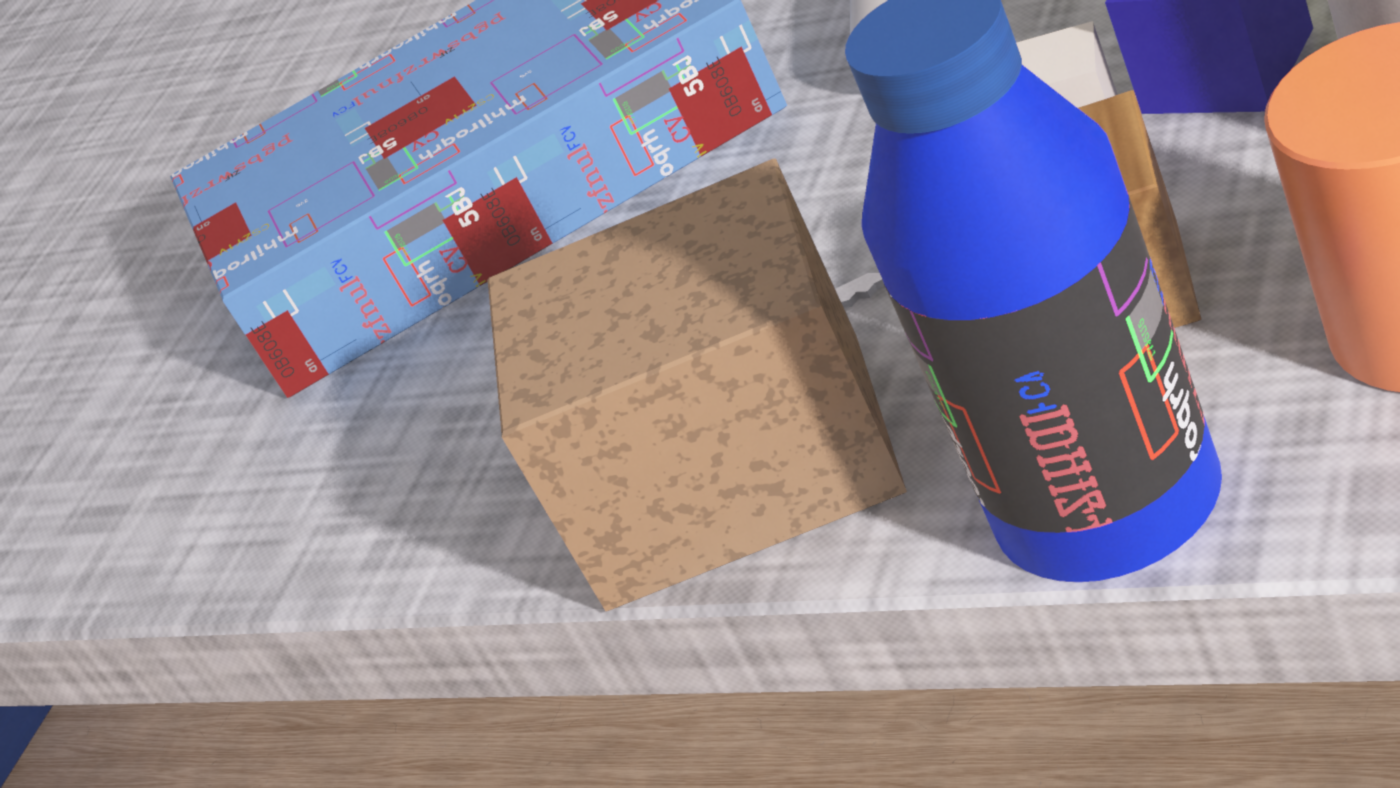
which nearer the bottle @ (x=1028, y=296) or the point at (x=274, y=160): the bottle @ (x=1028, y=296)
range to the box @ (x=460, y=163): 629 millimetres
estimated 3D distance, the box @ (x=460, y=163) to the bottle @ (x=1028, y=296): 247 millimetres
range the point at (x=843, y=210) to the point at (x=1292, y=46): 123 millimetres
sensor-to-point at (x=846, y=406) distance: 494 millimetres
the point at (x=933, y=379) to the point at (x=846, y=406) straight line: 47 millimetres
the point at (x=1292, y=46) observed depth: 575 millimetres
depth order the point at (x=714, y=462) vs the point at (x=180, y=674) - farther: the point at (x=180, y=674)
